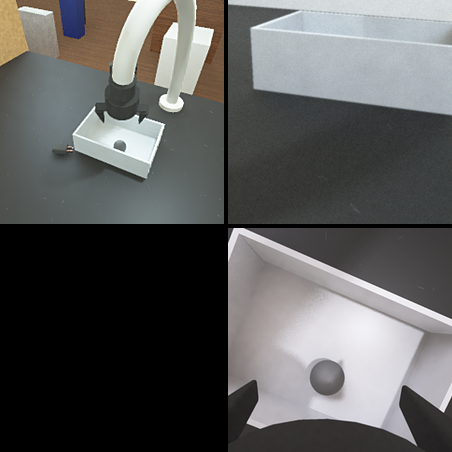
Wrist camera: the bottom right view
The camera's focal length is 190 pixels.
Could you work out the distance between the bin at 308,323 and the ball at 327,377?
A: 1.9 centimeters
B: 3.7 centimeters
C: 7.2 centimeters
C

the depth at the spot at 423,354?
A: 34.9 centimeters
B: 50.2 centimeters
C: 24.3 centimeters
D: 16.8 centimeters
C

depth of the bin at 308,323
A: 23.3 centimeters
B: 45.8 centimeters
A

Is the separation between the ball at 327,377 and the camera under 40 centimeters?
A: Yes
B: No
A

